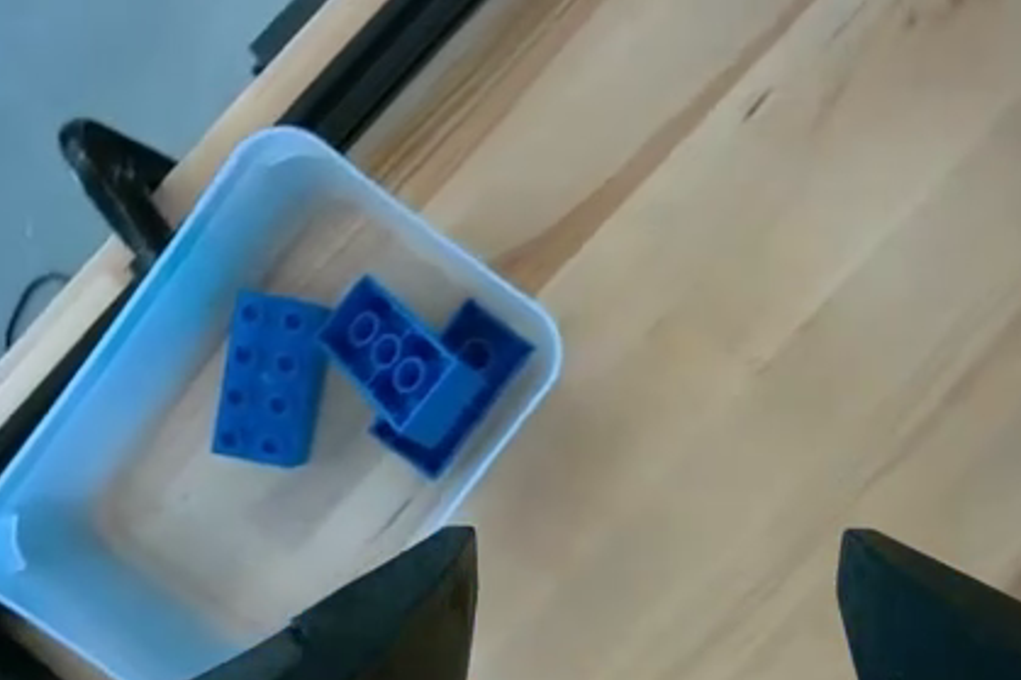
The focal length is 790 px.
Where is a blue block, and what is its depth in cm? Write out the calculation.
Position in the image: (271, 383)
Endpoints: (260, 460), (285, 299)
Size in pixels = sqrt((285 - 260)^2 + (460 - 299)^2) = 163 px
Actual size ≈ 6.3 cm
Distance = focal length * actual size / size in pixels = 790 * 6.3 / 163 = 30.5 cm
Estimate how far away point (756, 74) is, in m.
0.322
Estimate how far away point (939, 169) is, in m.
0.326
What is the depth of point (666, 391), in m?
0.329
